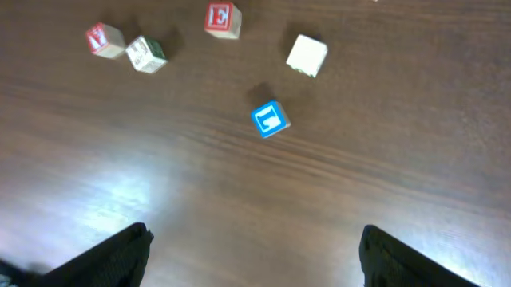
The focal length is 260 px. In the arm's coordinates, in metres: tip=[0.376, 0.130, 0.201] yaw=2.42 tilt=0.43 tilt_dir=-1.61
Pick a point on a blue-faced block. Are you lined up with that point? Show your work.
Blue-faced block: at (271, 119)
Going straight down, the gripper lands at: (305, 155)
Gap right in the image ≈ -0.033 m
Gap up in the image ≈ 0.040 m
Image right, in the arm's axes = (cos(yaw), sin(yaw)) = (cos(2.42), sin(2.42)) = (-0.751, 0.661)
Image up, in the arm's axes = (-sin(yaw), cos(yaw)) = (-0.661, -0.751)
Move = gap right × image right + gap up × image up = -0.033 × (-0.751, 0.661) + 0.040 × (-0.661, -0.751) = (-0.002, -0.052) m
Target = tip + move = (0.376, 0.130) + (-0.002, -0.052) = (0.374, 0.078) m
Length of the move = √((-0.002)² + (-0.052)²) = 0.052 m
Lined up (within 0.02 m)? 0.052 ≥ 0.02, so no
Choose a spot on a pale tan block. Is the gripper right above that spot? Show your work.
Pale tan block: at (145, 54)
Going straight down, the gripper lands at: (305, 155)
Gap right in the image ≈ -0.191 m
Gap up in the image ≈ 0.118 m
Image right, in the arm's axes = (cos(yaw), sin(yaw)) = (cos(2.42), sin(2.42)) = (-0.751, 0.661)
Image up, in the arm's axes = (-sin(yaw), cos(yaw)) = (-0.661, -0.751)
Move = gap right × image right + gap up × image up = -0.191 × (-0.751, 0.661) + 0.118 × (-0.661, -0.751) = (0.065, -0.215) m
Target = tip + move = (0.376, 0.130) + (0.065, -0.215) = (0.441, -0.085) m
Length of the move = √(0.065² + (-0.215)²) = 0.225 m
Lined up (within 0.02 m)? 0.225 ≥ 0.02, so no
